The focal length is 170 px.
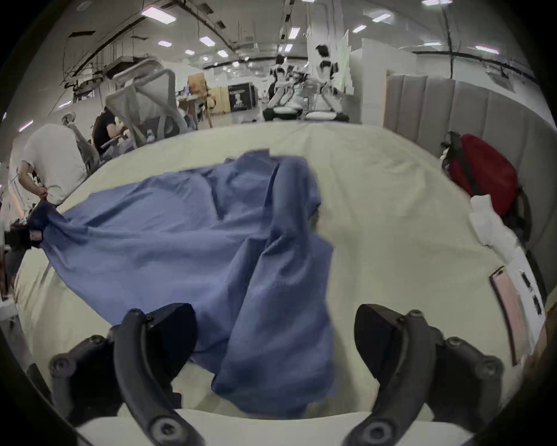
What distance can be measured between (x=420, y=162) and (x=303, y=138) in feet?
1.237

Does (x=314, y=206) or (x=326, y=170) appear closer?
(x=314, y=206)

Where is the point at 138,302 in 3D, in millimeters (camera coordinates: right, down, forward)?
(-138, 77, 117)

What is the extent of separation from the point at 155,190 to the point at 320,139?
1.557 feet

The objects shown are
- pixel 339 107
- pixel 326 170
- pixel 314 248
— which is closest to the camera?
pixel 314 248

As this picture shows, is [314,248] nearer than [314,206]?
Yes

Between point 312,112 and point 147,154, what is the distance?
99.17 inches

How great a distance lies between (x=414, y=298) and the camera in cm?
11.8

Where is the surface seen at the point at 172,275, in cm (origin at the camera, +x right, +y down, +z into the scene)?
(-10.6, 5.2, 14.5)

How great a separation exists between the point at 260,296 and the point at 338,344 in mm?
71

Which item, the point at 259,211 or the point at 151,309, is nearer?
the point at 151,309

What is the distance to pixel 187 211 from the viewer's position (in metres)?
0.214

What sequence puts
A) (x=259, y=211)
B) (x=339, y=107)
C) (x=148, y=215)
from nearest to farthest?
(x=259, y=211)
(x=148, y=215)
(x=339, y=107)

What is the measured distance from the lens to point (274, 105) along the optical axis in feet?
9.565

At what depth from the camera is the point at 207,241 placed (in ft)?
0.547

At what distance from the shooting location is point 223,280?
137 mm

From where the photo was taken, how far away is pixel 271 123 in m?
0.752

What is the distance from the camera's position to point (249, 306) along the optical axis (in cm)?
11.4

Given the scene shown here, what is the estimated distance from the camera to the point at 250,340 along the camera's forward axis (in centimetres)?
9.8

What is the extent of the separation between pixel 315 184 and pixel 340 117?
2609 mm

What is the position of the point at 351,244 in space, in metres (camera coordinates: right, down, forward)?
(0.080, 0.023, 0.174)

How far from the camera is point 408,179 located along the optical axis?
11.30 inches

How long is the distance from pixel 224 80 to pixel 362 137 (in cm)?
696.8
